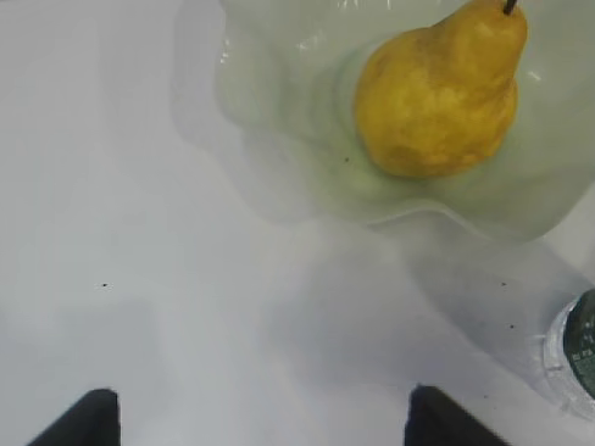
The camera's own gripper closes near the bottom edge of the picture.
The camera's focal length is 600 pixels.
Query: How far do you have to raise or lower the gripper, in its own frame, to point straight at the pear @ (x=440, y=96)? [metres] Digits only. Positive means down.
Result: -0.05
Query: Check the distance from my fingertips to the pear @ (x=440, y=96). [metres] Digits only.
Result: 0.19
